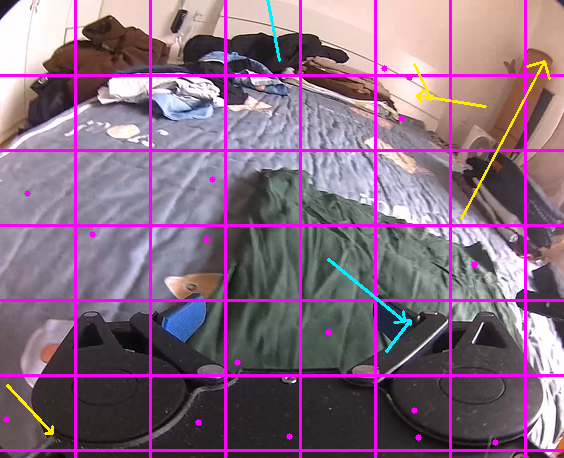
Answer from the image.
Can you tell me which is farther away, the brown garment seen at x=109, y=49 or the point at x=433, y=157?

point at x=433, y=157

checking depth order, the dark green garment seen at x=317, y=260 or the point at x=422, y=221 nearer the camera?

dark green garment seen at x=317, y=260

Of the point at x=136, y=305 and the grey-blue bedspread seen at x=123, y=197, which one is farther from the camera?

grey-blue bedspread seen at x=123, y=197

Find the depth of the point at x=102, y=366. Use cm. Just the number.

5.1

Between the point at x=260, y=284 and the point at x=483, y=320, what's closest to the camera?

point at x=483, y=320

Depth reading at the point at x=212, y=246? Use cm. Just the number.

26.5

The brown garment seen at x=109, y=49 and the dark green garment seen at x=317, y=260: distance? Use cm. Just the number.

113.7

